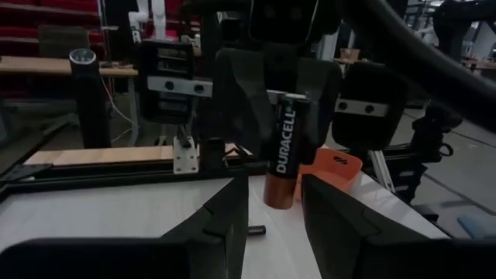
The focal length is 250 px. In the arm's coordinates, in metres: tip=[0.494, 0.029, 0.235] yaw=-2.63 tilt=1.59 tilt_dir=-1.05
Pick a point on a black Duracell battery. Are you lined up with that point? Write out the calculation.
Black Duracell battery: pixel (283, 151)
Going straight down, the gripper lands at: (272, 185)
Error right in the picture ≈ 0.003 m
Error up in the picture ≈ -0.004 m
Picture right, in the arm's axes = (cos(yaw), sin(yaw)) = (cos(-2.63), sin(-2.63)) = (-0.872, -0.490)
Picture up, in the arm's axes = (-sin(yaw), cos(yaw)) = (0.490, -0.872)
Move = error right × picture right + error up × picture up = 0.003 × (-0.872, -0.490) + (-0.004) × (0.490, -0.872) = (-0.005, 0.002) m
New position = tip + move = (0.494, 0.029) + (-0.005, 0.002) = (0.489, 0.031) m
Length of the move = √((-0.005)² + 0.002²) = 0.005 m
Lined up (within 0.02 m)? 0.005 < 0.02, so yes
